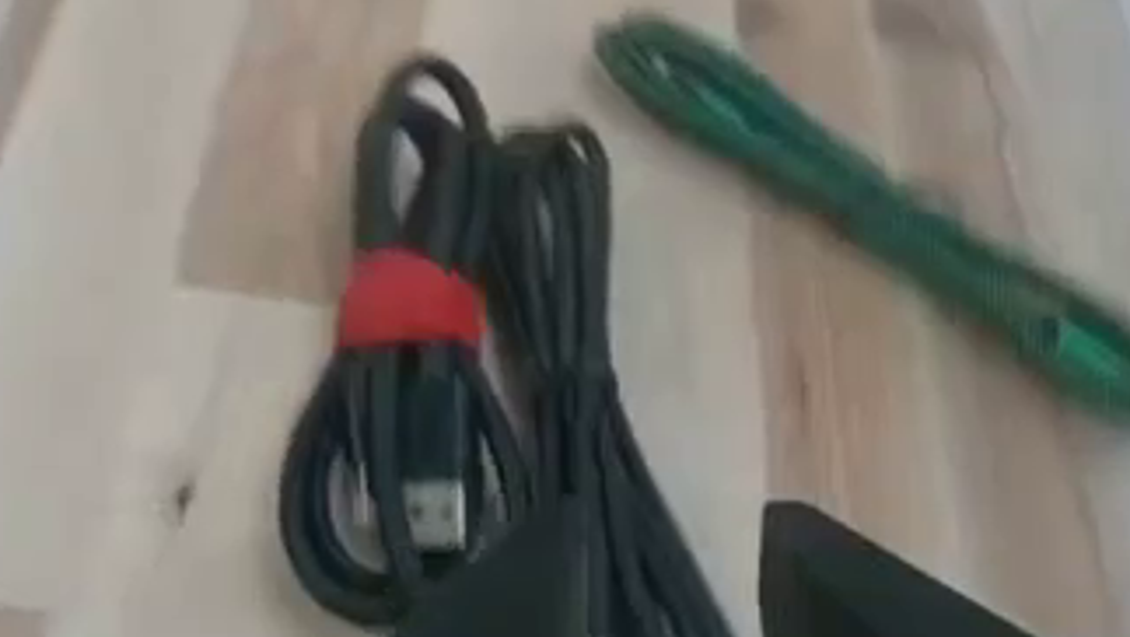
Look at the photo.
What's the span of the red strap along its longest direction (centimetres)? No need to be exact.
3 cm
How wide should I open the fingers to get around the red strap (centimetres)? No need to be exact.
2 cm
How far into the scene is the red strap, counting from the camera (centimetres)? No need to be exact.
23 cm
